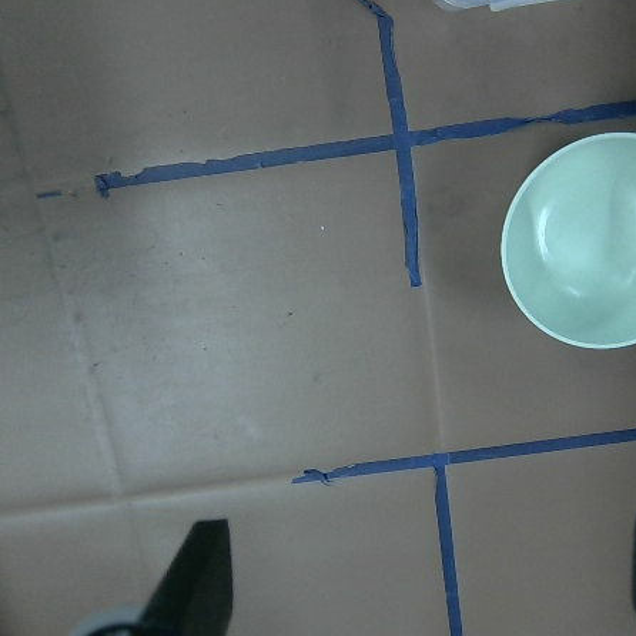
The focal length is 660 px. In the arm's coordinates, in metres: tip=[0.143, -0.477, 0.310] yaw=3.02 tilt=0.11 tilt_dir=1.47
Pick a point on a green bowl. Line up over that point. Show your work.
Green bowl: at (609, 250)
Going straight down, the gripper lands at: (397, 287)
Error right in the picture ≈ 0.146 m
Error up in the picture ≈ 0.026 m
Picture right, in the arm's axes = (cos(yaw), sin(yaw)) = (cos(3.02), sin(3.02)) = (-0.993, 0.121)
Picture up, in the arm's axes = (-sin(yaw), cos(yaw)) = (-0.121, -0.993)
Move = error right × picture right + error up × picture up = 0.146 × (-0.993, 0.121) + 0.026 × (-0.121, -0.993) = (-0.148, -0.008) m
Target = tip + move = (0.143, -0.477) + (-0.148, -0.008) = (-0.005, -0.485) m
Distance to move = √((-0.148)² + (-0.008)²) = 0.148 m
Lined up before the move (within 0.02 m)? 0.148 ≥ 0.02, so no
